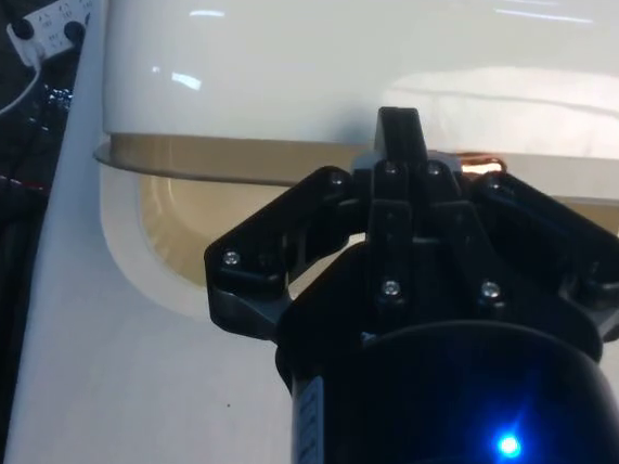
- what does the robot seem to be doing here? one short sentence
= The gripper seems to be reaching for or holding something at the edge of a glossy white, lid-like object.
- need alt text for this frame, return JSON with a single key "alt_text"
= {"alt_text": "Wrist camera view of a black robot gripper at the edge of a glossy white cover over a cream-colored interior"}
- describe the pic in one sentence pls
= A black robotic gripper with a glowing blue light is at the front edge of a shiny white object with a cream-colored interior, on a pale surface with a power strip in the top left corner.
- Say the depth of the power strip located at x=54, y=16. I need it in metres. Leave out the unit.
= 1.266
